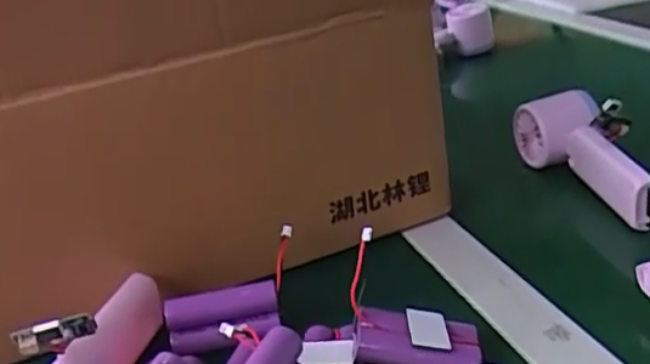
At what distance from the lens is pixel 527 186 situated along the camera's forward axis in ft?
2.104

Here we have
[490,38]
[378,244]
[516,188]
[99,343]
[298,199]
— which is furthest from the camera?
[490,38]

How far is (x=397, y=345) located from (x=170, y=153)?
20.7cm

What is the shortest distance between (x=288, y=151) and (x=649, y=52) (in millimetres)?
596

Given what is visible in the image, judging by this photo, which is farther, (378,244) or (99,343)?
(378,244)

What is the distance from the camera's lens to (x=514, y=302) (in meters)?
0.441

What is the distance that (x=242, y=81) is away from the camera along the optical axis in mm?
438

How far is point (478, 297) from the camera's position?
462mm

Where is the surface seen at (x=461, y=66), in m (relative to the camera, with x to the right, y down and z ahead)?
(0.181, -0.154, 0.973)

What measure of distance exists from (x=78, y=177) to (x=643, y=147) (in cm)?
72.4

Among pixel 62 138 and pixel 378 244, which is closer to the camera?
pixel 62 138

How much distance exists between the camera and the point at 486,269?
47.9cm

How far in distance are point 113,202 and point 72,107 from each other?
0.120 metres

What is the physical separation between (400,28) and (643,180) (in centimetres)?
19.2

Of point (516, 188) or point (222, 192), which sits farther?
point (516, 188)

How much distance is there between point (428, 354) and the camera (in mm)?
374

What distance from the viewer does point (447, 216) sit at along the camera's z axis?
54.8cm

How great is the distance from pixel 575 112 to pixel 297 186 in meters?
0.233

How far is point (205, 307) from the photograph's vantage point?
0.428 meters

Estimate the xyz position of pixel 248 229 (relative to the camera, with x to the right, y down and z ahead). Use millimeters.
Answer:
(-62, 39, 595)

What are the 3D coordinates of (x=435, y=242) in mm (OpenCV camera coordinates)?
(80, 44, 531)

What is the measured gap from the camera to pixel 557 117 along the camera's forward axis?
0.593 m

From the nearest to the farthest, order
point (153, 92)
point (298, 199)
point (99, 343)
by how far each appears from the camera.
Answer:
point (99, 343), point (153, 92), point (298, 199)
